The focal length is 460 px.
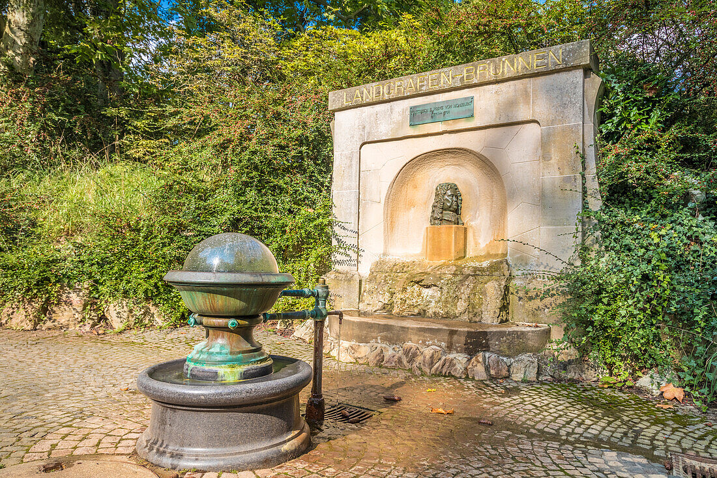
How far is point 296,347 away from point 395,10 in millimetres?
11192

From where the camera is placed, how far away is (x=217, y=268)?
9.05 feet

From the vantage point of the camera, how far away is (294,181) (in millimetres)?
8273

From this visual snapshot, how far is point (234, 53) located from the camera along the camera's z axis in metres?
11.2

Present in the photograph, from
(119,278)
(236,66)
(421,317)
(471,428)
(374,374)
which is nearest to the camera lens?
(471,428)

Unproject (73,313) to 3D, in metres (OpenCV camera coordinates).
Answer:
(-4.56, 1.19, 7.39)

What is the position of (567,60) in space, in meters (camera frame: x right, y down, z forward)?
(2.54, -2.17, 5.63)

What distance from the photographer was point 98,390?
4.35m

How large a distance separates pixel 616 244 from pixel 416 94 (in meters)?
3.36

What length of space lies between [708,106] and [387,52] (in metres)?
5.99

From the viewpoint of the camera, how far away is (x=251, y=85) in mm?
10305

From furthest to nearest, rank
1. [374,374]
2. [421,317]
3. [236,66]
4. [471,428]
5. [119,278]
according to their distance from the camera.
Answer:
1. [236,66]
2. [119,278]
3. [421,317]
4. [374,374]
5. [471,428]

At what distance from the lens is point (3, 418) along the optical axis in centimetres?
355

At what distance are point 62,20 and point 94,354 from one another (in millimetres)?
11871

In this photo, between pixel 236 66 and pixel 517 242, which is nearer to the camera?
pixel 517 242

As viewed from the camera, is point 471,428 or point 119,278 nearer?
point 471,428

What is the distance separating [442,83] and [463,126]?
2.25 feet

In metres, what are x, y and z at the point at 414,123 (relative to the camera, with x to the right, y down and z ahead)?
(0.82, -1.70, 6.81)

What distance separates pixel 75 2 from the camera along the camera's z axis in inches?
536

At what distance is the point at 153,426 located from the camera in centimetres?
284

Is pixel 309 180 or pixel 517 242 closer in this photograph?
pixel 517 242

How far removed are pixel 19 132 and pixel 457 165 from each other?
10487mm

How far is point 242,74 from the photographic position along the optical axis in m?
11.7
